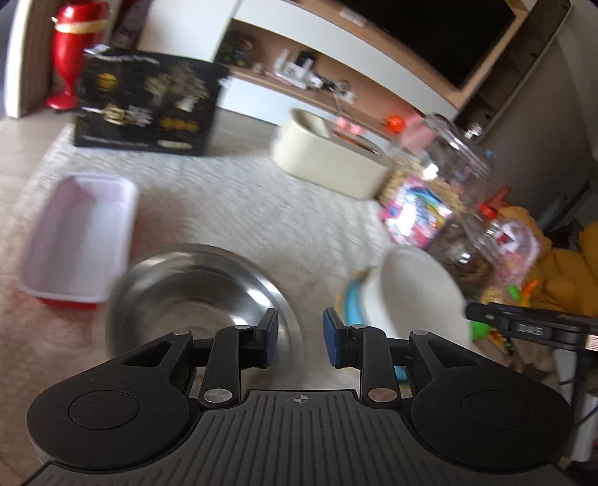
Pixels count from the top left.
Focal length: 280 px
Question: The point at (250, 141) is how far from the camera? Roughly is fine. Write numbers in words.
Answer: fifty-six centimetres

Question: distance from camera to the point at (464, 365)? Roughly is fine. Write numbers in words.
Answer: seven centimetres

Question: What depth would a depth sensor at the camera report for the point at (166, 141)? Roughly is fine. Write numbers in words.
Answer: thirty-nine centimetres

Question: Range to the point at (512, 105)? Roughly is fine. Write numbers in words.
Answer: one hundred ninety-one centimetres

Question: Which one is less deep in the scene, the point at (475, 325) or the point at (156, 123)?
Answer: the point at (156, 123)

